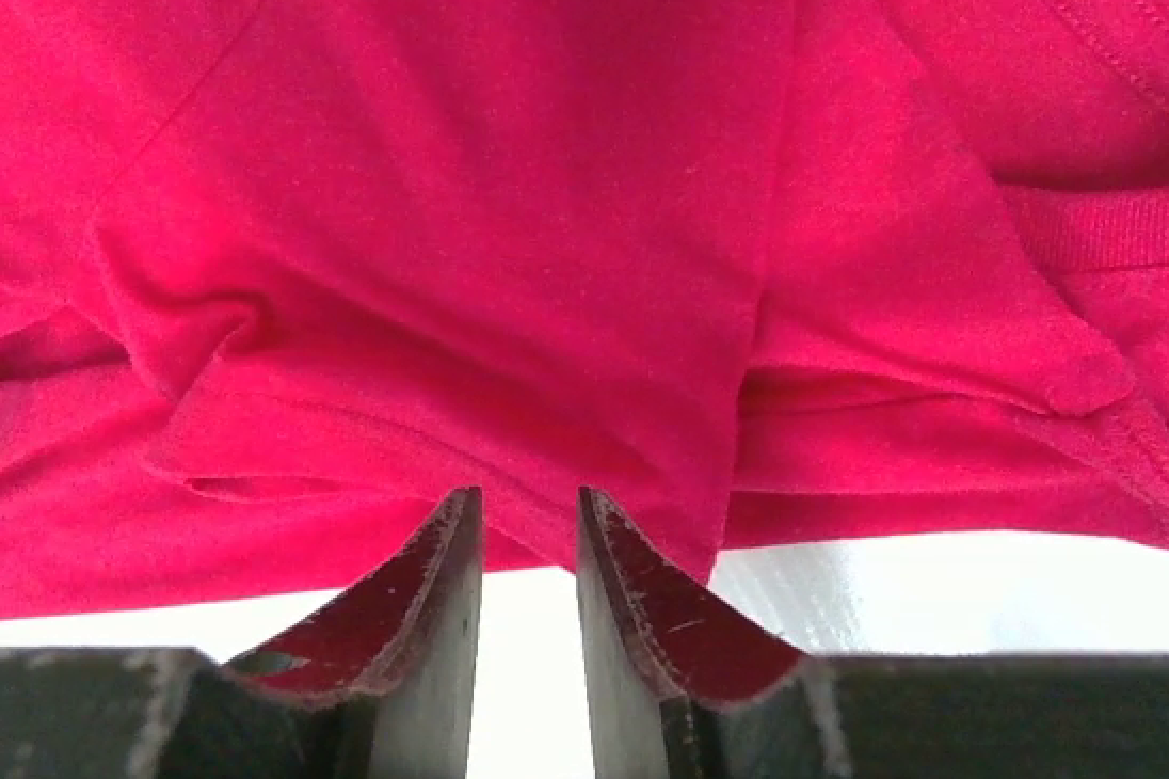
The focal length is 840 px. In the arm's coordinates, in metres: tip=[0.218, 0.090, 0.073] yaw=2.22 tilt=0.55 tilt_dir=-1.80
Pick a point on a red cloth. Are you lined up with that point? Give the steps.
Red cloth: pixel (276, 220)
Going straight down, the gripper lands at: (603, 374)
Gap right in the image ~ -0.083 m
Gap up in the image ~ 0.028 m
Image right, in the arm's axes = (cos(yaw), sin(yaw)) = (cos(2.22), sin(2.22)) = (-0.605, 0.797)
Image up, in the arm's axes = (-sin(yaw), cos(yaw)) = (-0.797, -0.605)
Move = gap right * image right + gap up * image up = -0.083 * (-0.605, 0.797) + 0.028 * (-0.797, -0.605) = (0.028, -0.083) m
Target = tip + move = (0.218, 0.090) + (0.028, -0.083) = (0.246, 0.007) m
Length of the move = sqrt(0.028**2 + (-0.083)**2) = 0.088 m
Lined up (within 0.02 m)? 0.088 >= 0.02, so no
